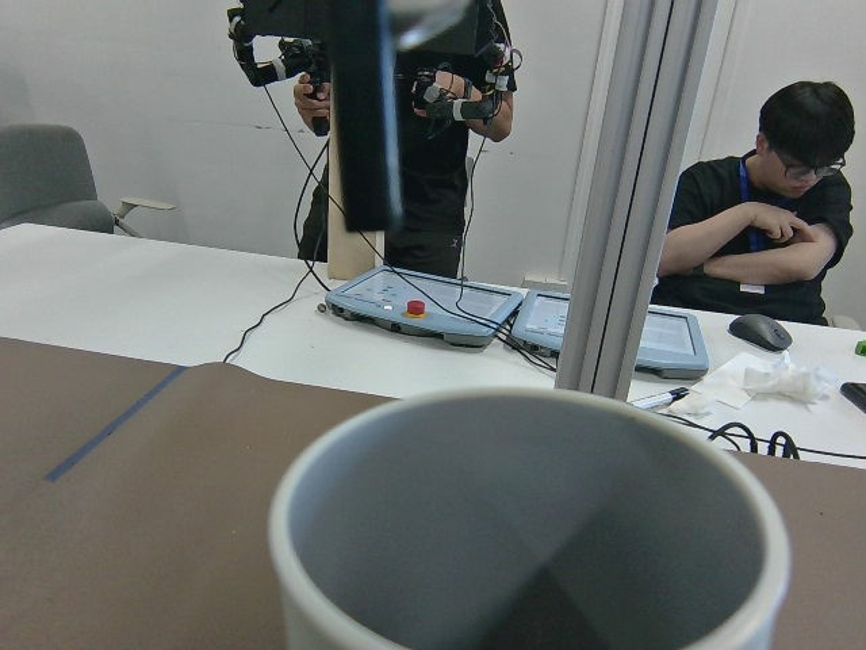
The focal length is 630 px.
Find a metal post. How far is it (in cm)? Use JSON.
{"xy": [636, 190], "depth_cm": 47.4}
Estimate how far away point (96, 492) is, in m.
0.453
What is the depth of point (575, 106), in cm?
224.1
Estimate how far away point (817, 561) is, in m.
0.446
